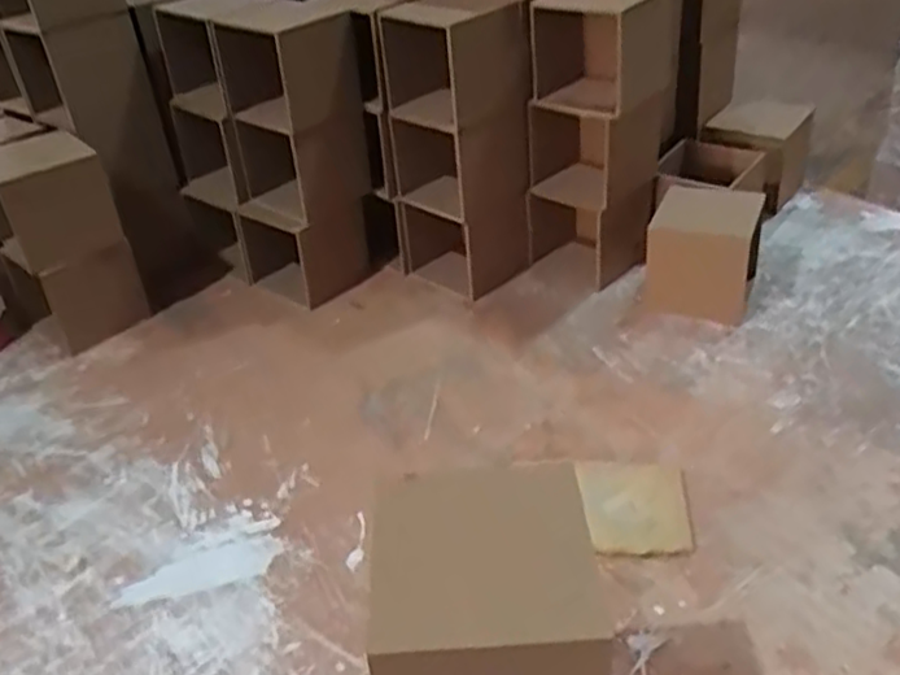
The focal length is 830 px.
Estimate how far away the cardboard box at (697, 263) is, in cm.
94.1
